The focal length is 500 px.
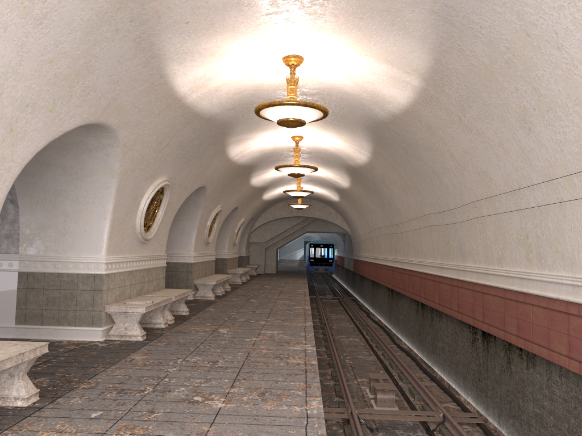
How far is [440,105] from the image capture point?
6.47 m

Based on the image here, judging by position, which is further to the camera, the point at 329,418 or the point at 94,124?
the point at 329,418

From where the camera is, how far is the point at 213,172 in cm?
1185

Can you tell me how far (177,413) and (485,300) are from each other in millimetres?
4909

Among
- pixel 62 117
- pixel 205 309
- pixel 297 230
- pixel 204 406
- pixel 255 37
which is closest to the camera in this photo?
pixel 204 406

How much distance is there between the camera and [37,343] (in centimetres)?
456

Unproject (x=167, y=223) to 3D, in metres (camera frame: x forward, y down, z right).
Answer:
(10.49, 0.11, -2.57)

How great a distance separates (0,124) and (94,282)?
3547 millimetres

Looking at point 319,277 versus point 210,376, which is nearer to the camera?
point 210,376

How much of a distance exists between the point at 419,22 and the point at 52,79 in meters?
3.58

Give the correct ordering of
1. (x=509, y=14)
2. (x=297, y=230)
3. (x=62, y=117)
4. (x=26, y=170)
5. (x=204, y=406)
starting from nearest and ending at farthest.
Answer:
(x=509, y=14)
(x=204, y=406)
(x=62, y=117)
(x=26, y=170)
(x=297, y=230)

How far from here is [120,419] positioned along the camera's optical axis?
161 inches

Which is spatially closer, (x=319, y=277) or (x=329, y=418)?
(x=329, y=418)

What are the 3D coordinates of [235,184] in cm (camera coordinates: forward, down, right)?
(1485, -98, -163)

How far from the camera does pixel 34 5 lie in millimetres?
3826

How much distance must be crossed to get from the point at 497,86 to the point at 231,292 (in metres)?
12.1

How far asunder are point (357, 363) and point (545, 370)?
6.15 metres

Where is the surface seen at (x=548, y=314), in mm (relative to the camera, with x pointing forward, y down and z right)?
(5457, 1049, 2784)

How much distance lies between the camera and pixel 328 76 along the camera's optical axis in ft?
24.4

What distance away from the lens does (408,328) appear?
13.0 m

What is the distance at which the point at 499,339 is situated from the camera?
7041mm

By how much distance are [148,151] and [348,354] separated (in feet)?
24.1

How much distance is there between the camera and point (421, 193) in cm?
993
